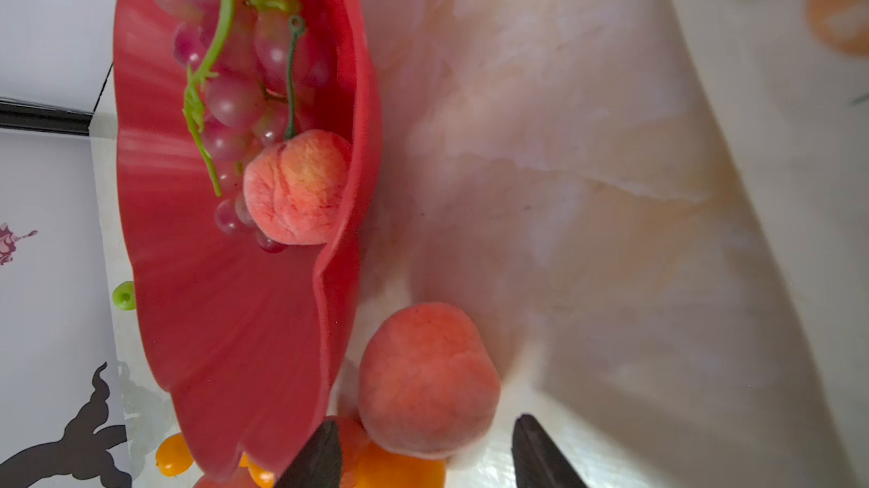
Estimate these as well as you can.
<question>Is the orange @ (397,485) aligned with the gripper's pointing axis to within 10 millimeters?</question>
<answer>No</answer>
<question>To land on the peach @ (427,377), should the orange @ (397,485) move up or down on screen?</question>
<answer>Up</answer>
